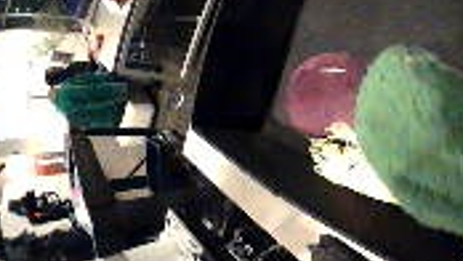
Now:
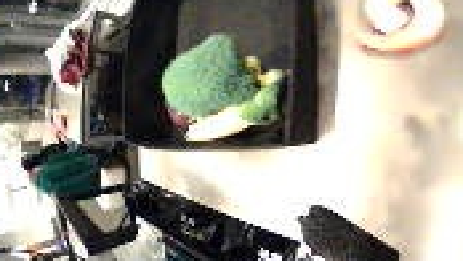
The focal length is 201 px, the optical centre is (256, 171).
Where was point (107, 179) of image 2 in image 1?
[131, 118]
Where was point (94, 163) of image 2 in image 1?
[120, 92]
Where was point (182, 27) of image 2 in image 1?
out of view
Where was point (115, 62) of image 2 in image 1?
out of view
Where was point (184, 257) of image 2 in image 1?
out of view
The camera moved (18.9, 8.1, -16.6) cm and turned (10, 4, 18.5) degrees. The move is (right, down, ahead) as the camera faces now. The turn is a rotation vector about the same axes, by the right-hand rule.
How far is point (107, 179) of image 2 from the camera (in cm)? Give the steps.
In image 1: (131, 118)
Lens distortion: too large to triangulate
Estimated depth ≈ 174.5 cm
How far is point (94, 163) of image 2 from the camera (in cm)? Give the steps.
In image 1: (120, 92)
Lens distortion: too large to triangulate
Estimated depth ≈ 166.6 cm
